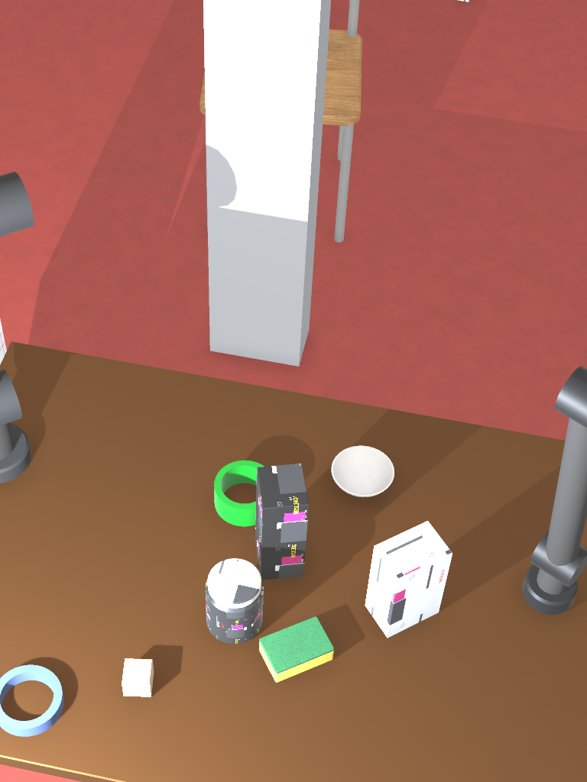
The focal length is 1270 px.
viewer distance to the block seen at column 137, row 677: 6.0 feet
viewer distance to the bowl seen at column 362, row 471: 7.0 feet
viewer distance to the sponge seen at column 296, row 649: 6.1 feet
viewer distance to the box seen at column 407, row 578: 6.0 feet
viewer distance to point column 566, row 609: 6.4 feet
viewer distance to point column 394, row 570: 5.9 feet
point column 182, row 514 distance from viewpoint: 6.8 feet
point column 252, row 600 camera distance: 6.0 feet
